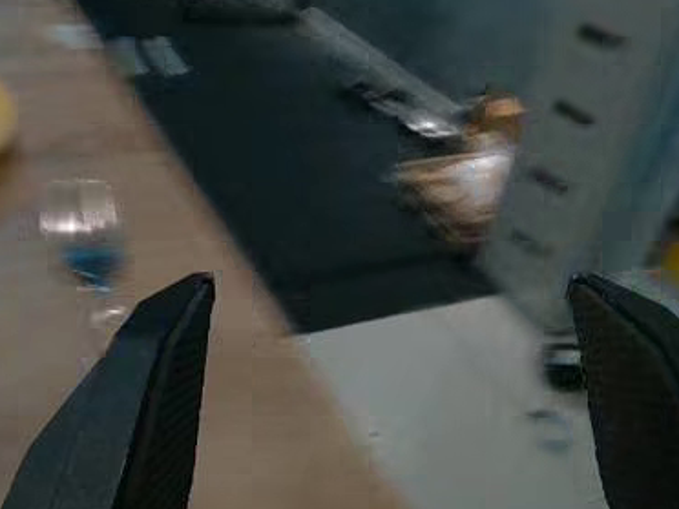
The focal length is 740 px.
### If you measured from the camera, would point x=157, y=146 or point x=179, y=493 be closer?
Point x=179, y=493.

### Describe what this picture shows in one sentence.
A blurry view between two dark gripper fingers shows a wood-toned surface with a clear and blue object on it, beside a dark area, a pale floor and a grey upright with a row of dark slots.

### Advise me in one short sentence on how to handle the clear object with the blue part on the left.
Grip it gently around its sides and keep it steady, since it looks like it could be crushed or tipped.

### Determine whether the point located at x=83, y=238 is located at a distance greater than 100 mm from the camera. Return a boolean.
True

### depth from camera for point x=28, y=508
About 77 mm.

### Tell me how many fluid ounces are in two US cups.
16 fluid ounces

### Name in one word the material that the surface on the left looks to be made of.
Wood

